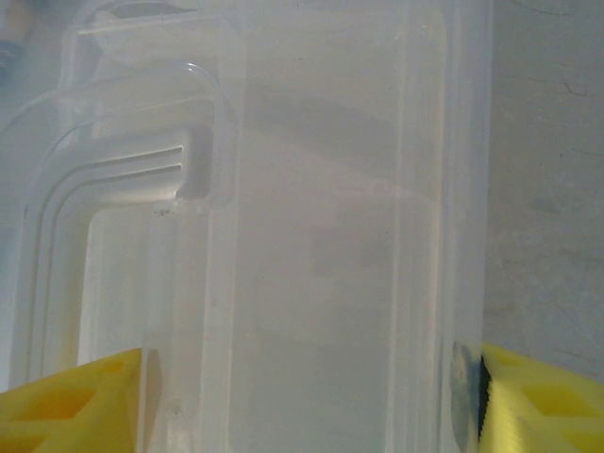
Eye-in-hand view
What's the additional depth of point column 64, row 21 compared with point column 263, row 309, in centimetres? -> 5.1 cm.
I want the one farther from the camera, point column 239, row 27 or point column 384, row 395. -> Point column 239, row 27.
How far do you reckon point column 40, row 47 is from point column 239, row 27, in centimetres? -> 15.5 cm.
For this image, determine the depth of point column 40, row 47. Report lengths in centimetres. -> 26.6 cm.
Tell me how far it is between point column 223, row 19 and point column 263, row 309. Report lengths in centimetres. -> 18.1 cm.
